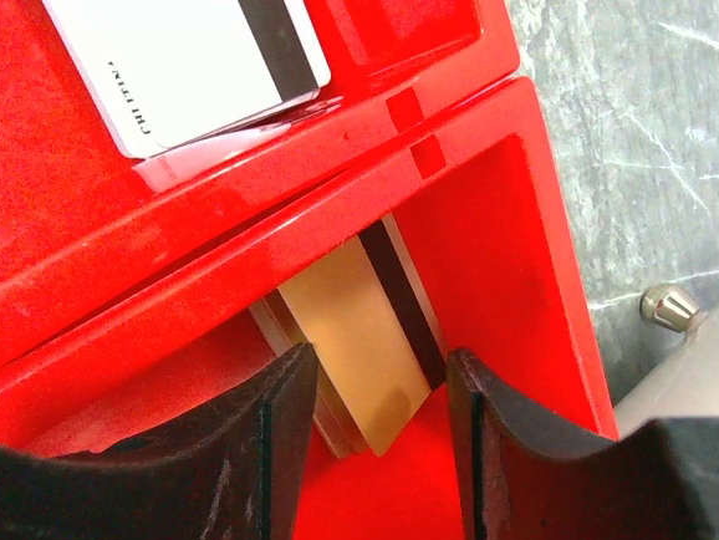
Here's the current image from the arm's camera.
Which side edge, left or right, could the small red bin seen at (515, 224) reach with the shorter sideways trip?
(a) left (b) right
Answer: (b) right
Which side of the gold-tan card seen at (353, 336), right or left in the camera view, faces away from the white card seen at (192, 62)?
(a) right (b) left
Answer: (a) right
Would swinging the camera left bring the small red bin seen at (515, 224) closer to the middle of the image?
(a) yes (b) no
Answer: (b) no
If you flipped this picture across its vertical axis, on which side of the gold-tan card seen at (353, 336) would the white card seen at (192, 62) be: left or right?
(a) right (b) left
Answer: (a) right
